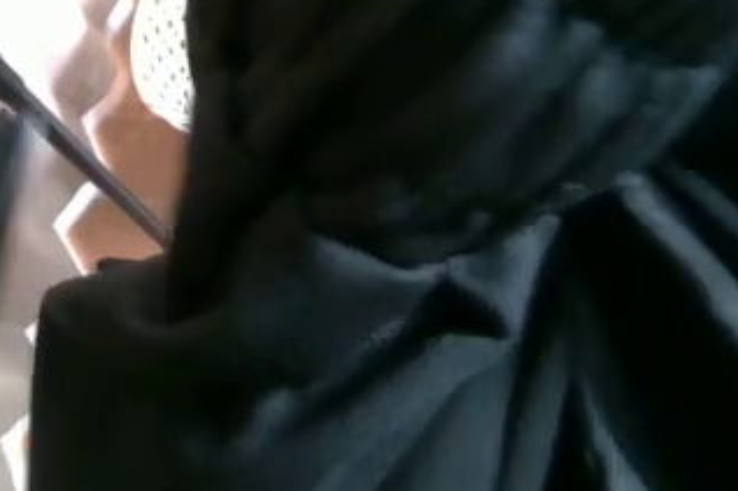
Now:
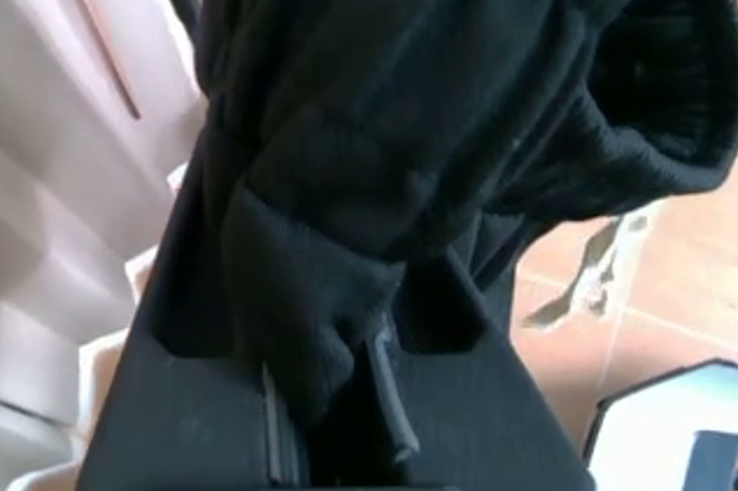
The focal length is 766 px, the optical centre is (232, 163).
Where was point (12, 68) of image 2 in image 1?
out of view
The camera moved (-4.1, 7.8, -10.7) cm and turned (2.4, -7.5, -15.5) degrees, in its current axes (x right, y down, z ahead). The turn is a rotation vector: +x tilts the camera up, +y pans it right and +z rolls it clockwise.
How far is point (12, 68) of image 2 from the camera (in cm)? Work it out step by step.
Same point in image 1: out of view, so can't triangulate
Estimated depth ~ 96.3 cm
